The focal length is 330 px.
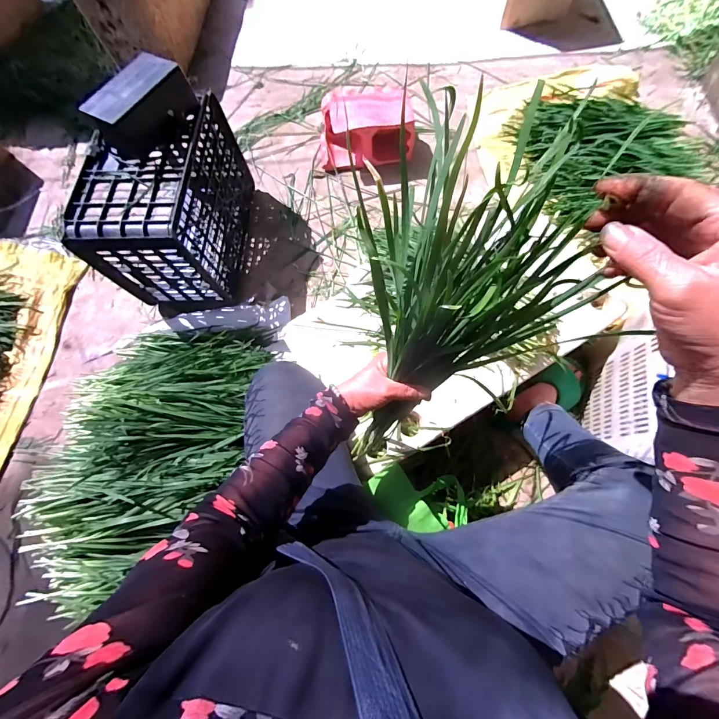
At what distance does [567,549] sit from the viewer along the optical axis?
39.8cm

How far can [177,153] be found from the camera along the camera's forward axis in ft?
2.587

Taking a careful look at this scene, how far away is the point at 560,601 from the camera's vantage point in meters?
0.374

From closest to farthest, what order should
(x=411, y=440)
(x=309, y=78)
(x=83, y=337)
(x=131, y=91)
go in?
(x=411, y=440) → (x=131, y=91) → (x=83, y=337) → (x=309, y=78)

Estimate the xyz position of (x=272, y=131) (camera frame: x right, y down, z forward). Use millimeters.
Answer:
(-318, -837, 1194)

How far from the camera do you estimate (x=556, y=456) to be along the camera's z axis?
21.94 inches

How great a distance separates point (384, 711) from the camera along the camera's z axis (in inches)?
6.40

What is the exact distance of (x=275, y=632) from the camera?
0.614 feet

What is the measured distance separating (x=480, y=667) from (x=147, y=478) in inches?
27.00

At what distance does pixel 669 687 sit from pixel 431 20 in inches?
75.85

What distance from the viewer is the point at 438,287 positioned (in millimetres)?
325

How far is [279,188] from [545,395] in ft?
3.382

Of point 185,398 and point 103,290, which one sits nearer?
point 185,398

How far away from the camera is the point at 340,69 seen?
127.3cm

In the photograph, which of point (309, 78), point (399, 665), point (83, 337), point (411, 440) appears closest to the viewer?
point (399, 665)

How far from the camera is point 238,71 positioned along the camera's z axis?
4.252 ft

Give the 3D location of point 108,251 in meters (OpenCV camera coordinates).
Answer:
(-0.571, -0.245, 0.740)

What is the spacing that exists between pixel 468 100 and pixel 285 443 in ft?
4.623

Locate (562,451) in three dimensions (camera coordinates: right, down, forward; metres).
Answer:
(0.345, 0.156, 0.553)

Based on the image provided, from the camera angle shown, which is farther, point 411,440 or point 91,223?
point 91,223

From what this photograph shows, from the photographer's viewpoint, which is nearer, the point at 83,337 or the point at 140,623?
the point at 140,623

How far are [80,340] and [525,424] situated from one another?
48.30 inches

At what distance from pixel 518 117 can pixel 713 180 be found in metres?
0.607
